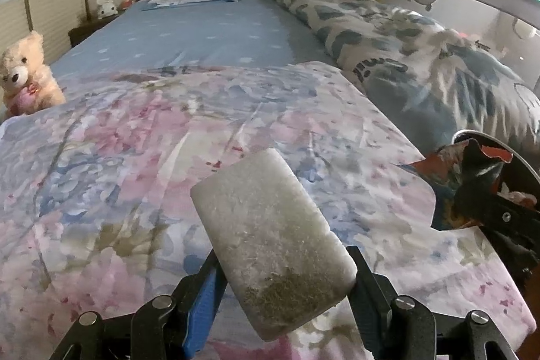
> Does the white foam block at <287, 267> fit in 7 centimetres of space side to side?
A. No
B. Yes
B
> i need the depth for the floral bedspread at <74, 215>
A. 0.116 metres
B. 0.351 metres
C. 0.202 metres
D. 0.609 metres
C
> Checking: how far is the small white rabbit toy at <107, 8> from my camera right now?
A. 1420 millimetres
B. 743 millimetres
A
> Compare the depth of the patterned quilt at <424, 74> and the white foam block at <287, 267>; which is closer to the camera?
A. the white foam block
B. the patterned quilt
A
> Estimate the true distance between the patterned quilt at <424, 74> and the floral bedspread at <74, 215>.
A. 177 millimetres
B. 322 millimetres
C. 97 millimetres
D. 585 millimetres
D
